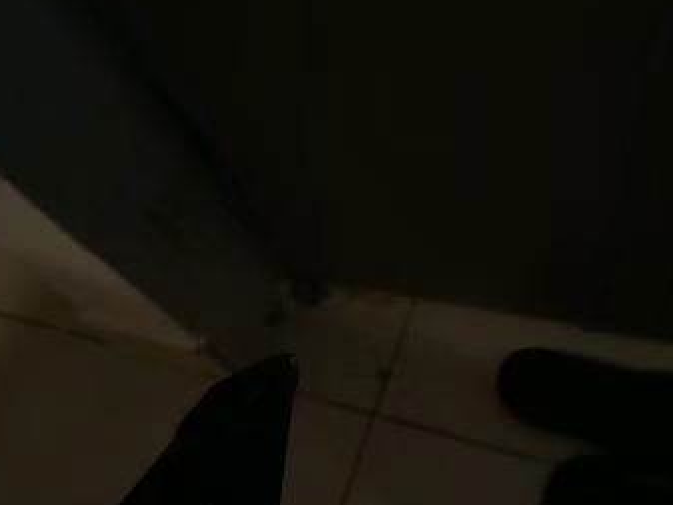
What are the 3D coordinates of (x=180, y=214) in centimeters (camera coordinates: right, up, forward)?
(-10.4, 2.5, 57.5)

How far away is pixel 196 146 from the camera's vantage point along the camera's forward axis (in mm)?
554

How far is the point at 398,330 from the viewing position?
691 millimetres

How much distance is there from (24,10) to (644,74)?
304 millimetres

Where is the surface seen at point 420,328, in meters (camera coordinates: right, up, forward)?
(0.073, -0.065, 0.686)

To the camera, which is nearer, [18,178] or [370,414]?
[18,178]

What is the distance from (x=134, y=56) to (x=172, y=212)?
0.118m

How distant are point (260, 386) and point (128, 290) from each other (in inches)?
18.76

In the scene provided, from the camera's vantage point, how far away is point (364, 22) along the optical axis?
0.379m

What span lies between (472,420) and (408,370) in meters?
0.071

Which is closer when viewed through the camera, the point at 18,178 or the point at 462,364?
the point at 18,178

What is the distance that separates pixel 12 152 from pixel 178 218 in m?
0.145

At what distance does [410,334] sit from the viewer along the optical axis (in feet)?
2.249

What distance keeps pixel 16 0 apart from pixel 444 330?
1.310 feet

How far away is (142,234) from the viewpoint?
54.3 centimetres

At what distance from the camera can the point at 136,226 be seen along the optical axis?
0.535m

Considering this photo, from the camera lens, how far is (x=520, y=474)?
0.597m

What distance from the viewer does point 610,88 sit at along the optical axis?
0.358m

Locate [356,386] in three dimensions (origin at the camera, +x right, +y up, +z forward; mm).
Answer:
(19, -114, 680)

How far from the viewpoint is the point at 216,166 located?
22.45 inches
